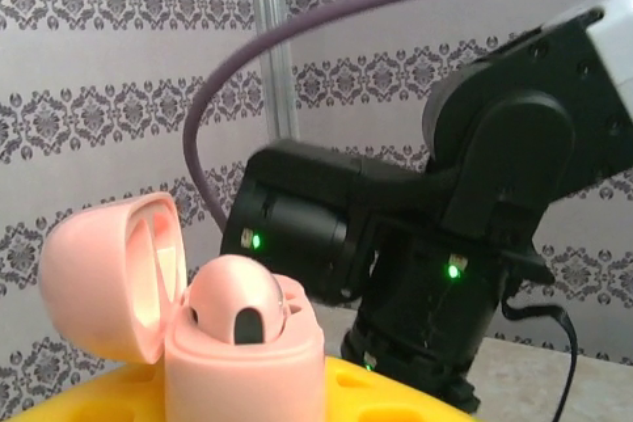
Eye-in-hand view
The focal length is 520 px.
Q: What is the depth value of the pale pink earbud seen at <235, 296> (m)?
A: 0.06m
